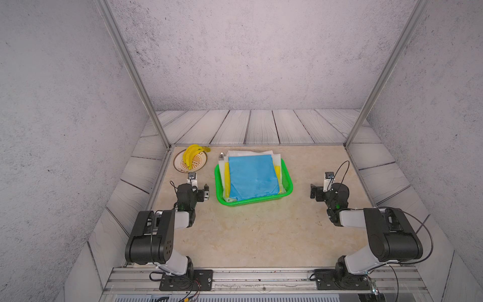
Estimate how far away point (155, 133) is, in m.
1.133
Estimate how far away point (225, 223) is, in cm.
90.6
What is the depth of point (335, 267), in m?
0.689
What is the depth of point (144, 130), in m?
1.005
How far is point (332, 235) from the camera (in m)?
0.862
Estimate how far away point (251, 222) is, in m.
0.900
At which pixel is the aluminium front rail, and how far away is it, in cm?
(300, 284), 74.2 cm
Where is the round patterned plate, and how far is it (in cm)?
(199, 161), 114.6 cm
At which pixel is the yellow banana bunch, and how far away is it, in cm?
(191, 150), 112.4 cm
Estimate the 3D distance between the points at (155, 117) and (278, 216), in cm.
86.6
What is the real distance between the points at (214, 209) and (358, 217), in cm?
62.8
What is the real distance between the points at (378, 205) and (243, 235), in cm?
71.9
